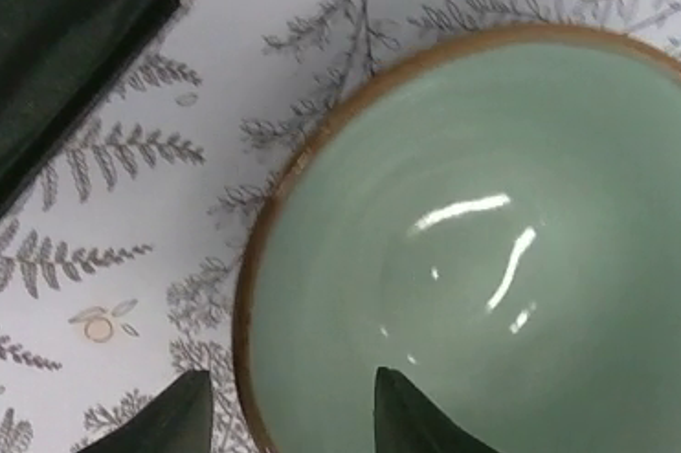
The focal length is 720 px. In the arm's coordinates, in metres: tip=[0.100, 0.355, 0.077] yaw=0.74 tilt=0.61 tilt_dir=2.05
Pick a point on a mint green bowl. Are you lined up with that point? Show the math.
Mint green bowl: pixel (527, 224)
Going straight down, the gripper lands at: (287, 376)
Offset right in the image: about 0.067 m
Offset up in the image: about 0.024 m
Image right, in the arm's axes = (cos(yaw), sin(yaw)) = (cos(0.74), sin(0.74)) = (0.738, 0.674)
Image up, in the arm's axes = (-sin(yaw), cos(yaw)) = (-0.674, 0.738)
Move = offset right * image right + offset up * image up = 0.067 * (0.738, 0.674) + 0.024 * (-0.674, 0.738) = (0.033, 0.063) m
Goal = tip + move = (0.100, 0.355) + (0.033, 0.063) = (0.133, 0.418) m
Distance to move = sqrt(0.033^2 + 0.063^2) = 0.071 m
Lined up (within 0.02 m)? 0.071 >= 0.02, so no
